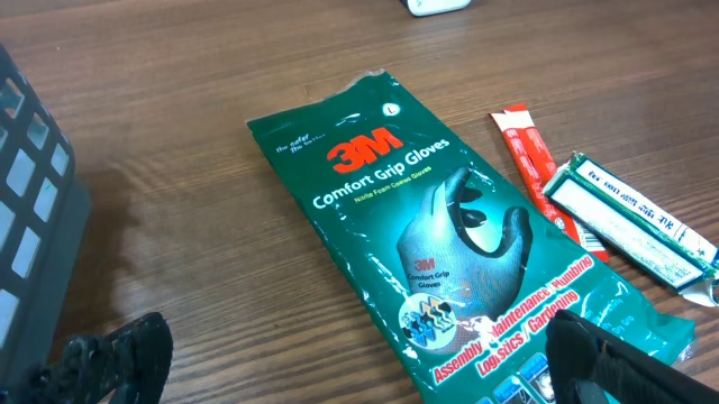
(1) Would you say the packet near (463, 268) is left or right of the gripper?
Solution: right
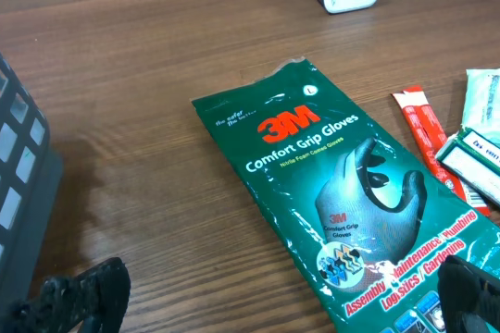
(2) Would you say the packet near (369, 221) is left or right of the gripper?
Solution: right
